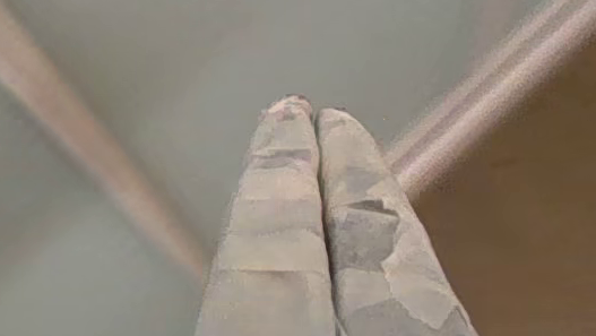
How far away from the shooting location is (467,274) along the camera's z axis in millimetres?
949

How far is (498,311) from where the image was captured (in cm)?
92.6

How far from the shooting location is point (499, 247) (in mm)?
962

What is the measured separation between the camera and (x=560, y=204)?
984 millimetres

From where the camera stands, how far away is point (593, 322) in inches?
36.12

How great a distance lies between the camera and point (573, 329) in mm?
914
